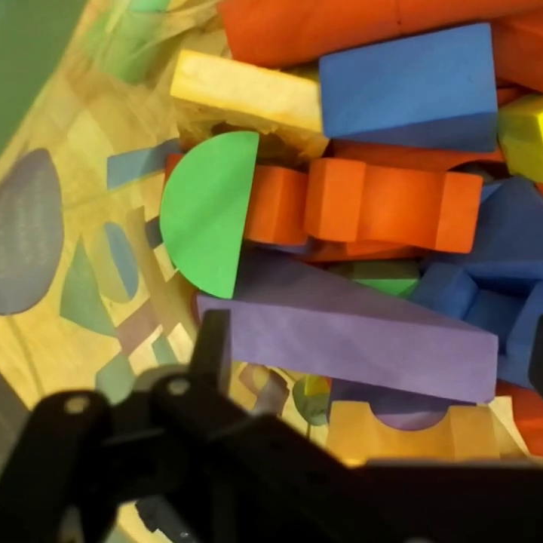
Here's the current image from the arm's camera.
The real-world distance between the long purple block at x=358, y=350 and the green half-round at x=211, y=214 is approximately 9.7 cm.
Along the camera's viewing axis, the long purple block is 27.1 cm out.
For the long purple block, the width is 5.0 cm.
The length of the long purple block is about 15.1 cm.
